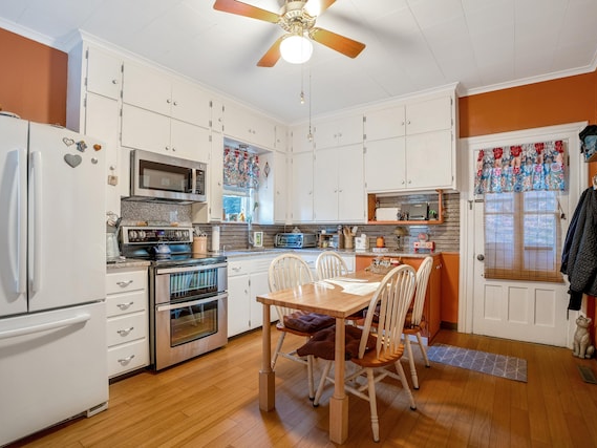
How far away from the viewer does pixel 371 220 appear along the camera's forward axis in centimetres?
410

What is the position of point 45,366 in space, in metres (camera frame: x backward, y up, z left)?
(-1.85, -0.82, 1.45)

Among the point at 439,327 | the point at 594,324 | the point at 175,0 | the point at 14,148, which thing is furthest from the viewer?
the point at 439,327

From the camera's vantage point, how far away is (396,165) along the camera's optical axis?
12.5ft

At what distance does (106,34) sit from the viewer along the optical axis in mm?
2546

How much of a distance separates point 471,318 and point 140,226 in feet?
11.9

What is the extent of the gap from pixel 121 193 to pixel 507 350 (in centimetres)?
386

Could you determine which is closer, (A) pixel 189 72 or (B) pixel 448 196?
(A) pixel 189 72

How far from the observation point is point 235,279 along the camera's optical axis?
338 centimetres

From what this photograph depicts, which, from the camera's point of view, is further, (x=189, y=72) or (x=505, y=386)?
(x=189, y=72)

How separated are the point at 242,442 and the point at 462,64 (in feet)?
11.5

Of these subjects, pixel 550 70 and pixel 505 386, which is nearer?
pixel 505 386

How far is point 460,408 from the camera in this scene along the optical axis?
2083mm

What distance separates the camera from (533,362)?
110 inches

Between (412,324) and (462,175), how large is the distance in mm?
2148

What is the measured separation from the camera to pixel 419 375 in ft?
8.39

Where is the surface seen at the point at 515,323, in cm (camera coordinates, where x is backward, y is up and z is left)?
(-335, -105, -229)

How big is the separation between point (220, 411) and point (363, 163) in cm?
312

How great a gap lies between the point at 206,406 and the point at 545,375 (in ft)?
8.60

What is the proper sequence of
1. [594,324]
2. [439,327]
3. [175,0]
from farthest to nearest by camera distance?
1. [439,327]
2. [594,324]
3. [175,0]

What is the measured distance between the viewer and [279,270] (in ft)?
8.66

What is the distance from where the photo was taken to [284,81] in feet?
10.9

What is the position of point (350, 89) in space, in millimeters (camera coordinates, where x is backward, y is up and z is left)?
(-3553, 1498, -586)
